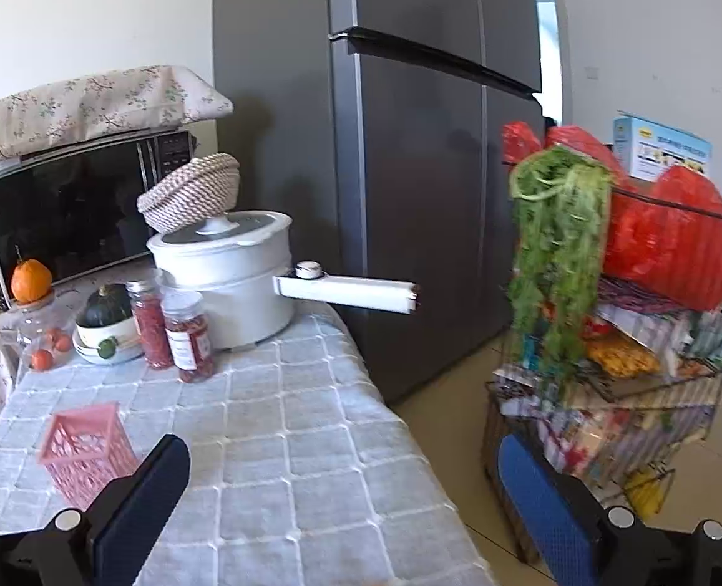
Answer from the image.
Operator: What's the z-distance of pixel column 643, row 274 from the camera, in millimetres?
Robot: 292 mm
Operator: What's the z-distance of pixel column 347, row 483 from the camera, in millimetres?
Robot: 339 mm
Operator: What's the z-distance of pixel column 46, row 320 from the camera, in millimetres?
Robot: 529 mm
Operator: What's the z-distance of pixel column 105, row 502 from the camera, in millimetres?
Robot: 63 mm
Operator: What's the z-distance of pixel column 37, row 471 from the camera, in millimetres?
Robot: 307 mm
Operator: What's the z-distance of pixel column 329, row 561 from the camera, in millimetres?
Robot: 256 mm
